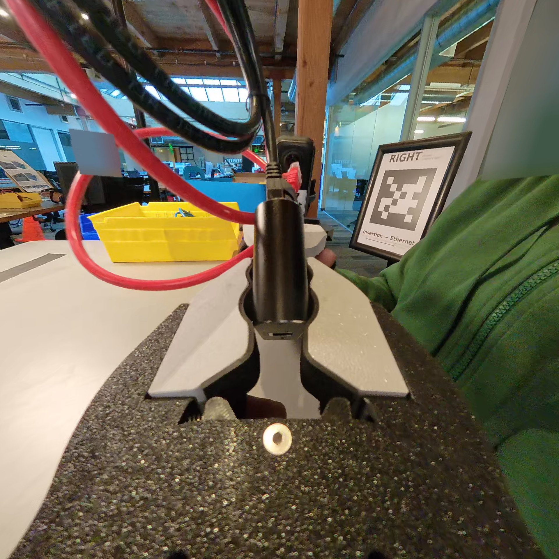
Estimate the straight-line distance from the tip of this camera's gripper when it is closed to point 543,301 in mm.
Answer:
175

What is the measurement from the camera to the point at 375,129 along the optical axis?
3389 mm

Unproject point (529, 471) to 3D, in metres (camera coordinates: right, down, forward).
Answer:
(0.143, 0.110, 0.135)

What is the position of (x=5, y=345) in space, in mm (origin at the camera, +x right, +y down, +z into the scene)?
(-325, 79, 279)

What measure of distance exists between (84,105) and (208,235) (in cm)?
45.1

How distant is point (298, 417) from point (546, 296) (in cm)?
20.1

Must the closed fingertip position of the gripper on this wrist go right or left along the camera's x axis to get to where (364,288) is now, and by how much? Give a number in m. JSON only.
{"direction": "right", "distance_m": 0.140}

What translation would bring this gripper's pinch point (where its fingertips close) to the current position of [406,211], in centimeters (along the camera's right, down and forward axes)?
(33.6, -16.9, 47.6)

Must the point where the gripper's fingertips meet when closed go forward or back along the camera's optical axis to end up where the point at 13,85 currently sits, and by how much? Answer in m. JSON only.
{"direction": "forward", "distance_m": 4.720}

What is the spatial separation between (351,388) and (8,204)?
2849 millimetres

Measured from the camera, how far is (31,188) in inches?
84.72

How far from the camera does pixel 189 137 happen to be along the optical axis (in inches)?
3.36

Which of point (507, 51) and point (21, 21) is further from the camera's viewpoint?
point (507, 51)

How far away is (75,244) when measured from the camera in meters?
0.14

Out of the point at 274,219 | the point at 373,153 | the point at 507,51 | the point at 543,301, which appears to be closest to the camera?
the point at 274,219

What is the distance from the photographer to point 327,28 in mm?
1358

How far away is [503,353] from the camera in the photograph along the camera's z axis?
0.16 metres

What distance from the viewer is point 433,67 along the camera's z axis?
3.35 meters

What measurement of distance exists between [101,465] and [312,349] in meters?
0.06

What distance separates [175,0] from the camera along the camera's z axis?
142.38 inches

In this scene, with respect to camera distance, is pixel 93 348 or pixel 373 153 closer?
pixel 93 348

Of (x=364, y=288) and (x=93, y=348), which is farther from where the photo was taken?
(x=364, y=288)

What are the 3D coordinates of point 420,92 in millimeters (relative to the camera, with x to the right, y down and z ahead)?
(1474, -1953, 2445)

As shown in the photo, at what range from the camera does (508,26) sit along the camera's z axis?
1481mm

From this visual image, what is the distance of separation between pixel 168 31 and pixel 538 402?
22.520 ft

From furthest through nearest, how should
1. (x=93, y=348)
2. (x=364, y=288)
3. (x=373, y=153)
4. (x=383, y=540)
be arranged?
(x=373, y=153) → (x=364, y=288) → (x=93, y=348) → (x=383, y=540)

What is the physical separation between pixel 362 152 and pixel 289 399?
14.495ft
